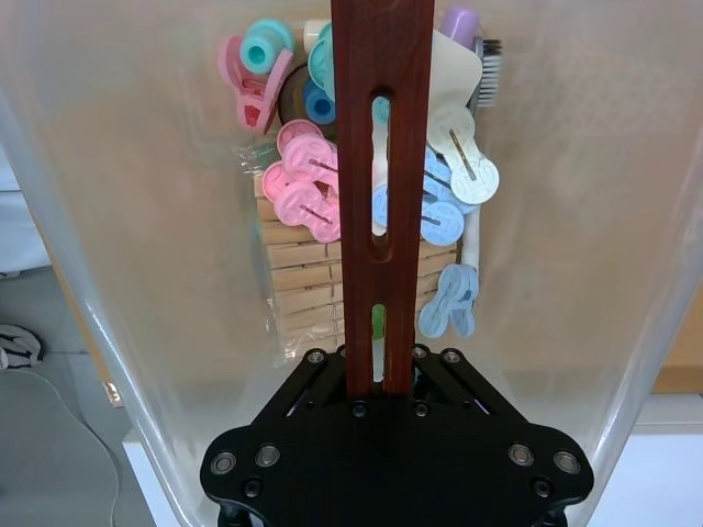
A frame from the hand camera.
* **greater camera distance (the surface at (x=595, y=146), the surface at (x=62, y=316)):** The surface at (x=62, y=316)
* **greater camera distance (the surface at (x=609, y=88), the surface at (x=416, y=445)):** The surface at (x=609, y=88)
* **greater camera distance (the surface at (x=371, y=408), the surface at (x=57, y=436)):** The surface at (x=57, y=436)
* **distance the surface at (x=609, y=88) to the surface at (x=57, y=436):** 136 centimeters
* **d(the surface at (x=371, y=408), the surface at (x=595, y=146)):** 24 centimeters
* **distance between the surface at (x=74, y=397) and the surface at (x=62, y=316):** 24 centimeters
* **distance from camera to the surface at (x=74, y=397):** 104 centimeters
